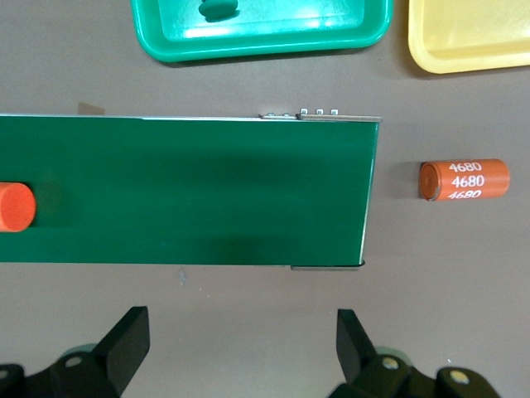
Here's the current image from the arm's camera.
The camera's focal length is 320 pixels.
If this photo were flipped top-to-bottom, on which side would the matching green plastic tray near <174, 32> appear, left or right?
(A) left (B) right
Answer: (A) left
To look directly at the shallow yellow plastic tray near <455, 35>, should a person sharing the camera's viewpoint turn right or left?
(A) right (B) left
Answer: (A) right
